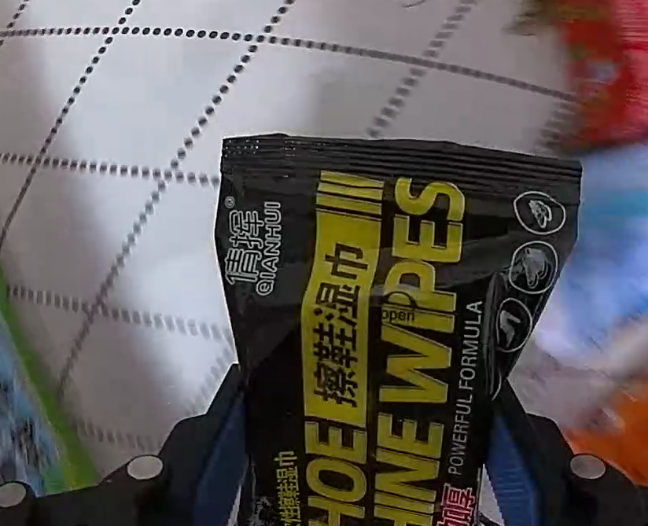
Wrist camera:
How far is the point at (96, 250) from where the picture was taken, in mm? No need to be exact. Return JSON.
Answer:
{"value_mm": 175}
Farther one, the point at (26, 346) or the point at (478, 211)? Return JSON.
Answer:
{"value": "point at (26, 346)"}
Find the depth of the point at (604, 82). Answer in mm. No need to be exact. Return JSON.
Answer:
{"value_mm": 154}
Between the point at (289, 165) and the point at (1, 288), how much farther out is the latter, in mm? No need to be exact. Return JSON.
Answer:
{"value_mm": 82}
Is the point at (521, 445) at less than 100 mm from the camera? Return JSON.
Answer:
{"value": true}
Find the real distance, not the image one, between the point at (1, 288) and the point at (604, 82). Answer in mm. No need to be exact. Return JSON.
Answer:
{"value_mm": 265}
